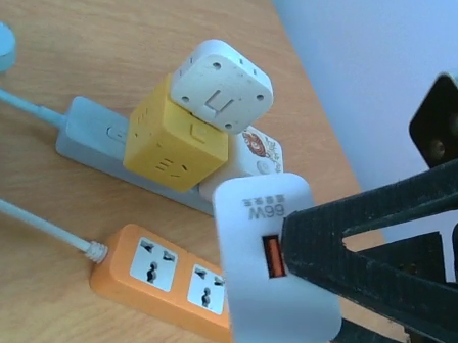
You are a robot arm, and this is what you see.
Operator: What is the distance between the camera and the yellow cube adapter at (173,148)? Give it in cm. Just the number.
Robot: 29.4
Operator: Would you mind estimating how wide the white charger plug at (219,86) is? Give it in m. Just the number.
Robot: 0.066
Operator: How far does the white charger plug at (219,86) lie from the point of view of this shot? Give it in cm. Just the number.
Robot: 28.0
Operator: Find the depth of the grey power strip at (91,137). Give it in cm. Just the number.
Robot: 30.2
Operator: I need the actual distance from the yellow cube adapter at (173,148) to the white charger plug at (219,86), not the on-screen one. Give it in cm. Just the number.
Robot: 5.6
